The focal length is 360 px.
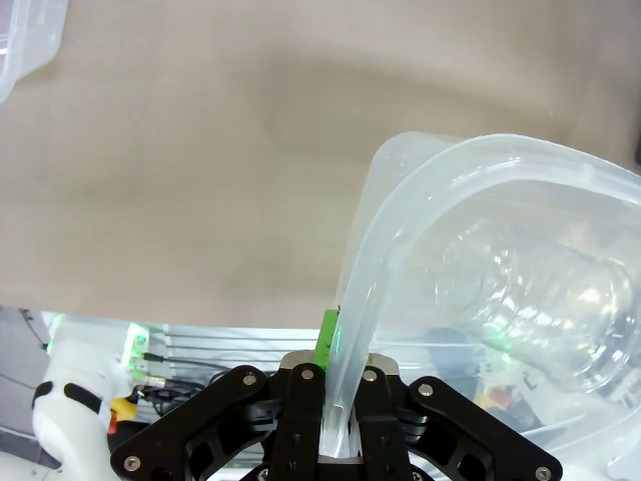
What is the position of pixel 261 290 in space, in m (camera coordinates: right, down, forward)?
(-0.062, 0.047, 0.378)

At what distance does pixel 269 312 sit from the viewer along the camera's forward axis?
0.396 m

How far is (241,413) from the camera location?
3.76 inches

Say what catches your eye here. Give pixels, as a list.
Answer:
- bottle (531, 291)

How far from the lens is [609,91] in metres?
0.304

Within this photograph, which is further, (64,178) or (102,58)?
(64,178)

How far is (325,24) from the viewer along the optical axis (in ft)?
0.810

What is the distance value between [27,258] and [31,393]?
7.634 feet

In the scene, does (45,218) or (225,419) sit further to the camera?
(45,218)

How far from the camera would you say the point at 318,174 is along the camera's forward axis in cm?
31.7

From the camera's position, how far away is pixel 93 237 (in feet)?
1.021

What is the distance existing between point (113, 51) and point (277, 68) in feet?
0.448

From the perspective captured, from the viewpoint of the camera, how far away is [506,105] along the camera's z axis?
0.304m

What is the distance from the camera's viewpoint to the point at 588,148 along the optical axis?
13.53 inches

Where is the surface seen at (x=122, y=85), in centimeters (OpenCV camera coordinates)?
(-16.0, -12.9, 24.4)

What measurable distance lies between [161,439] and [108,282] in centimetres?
32.4

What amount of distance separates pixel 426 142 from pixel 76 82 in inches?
12.25

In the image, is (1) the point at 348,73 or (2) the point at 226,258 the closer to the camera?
(1) the point at 348,73
